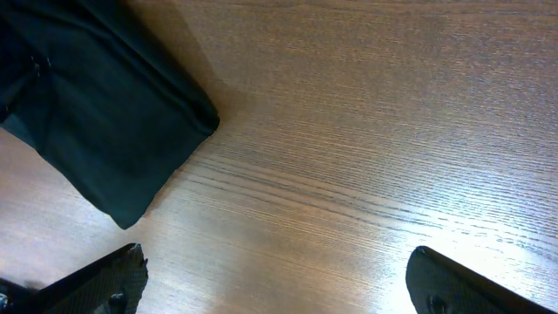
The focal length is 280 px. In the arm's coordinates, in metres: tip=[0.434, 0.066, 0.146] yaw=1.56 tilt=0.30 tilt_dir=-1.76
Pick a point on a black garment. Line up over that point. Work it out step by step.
Black garment: at (111, 112)
Going straight down, the gripper lands at: (332, 132)
Gap right in the image ≈ -0.222 m
Gap up in the image ≈ 0.003 m
Image right, in the arm's axes = (cos(yaw), sin(yaw)) = (cos(1.56), sin(1.56)) = (0.011, 1.000)
Image up, in the arm's axes = (-sin(yaw), cos(yaw)) = (-1.000, 0.011)
Move = gap right * image right + gap up * image up = -0.222 * (0.011, 1.000) + 0.003 * (-1.000, 0.011) = (-0.005, -0.222) m
Target = tip + move = (0.434, 0.066) + (-0.005, -0.222) = (0.429, -0.156) m
Distance to move = sqrt((-0.005)^2 + (-0.222)^2) = 0.222 m
Lined up before moving (within 0.02 m)? 0.222 >= 0.02, so no
